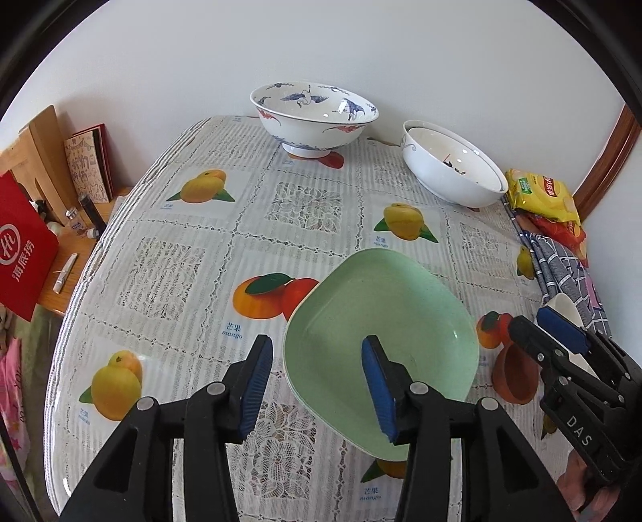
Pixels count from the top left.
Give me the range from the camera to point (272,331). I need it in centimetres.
19.4 centimetres
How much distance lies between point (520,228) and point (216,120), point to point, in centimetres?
60.3 centimetres
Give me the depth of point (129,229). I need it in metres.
0.218 metres
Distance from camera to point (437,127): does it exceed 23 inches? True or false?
false
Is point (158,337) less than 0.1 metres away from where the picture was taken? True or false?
false
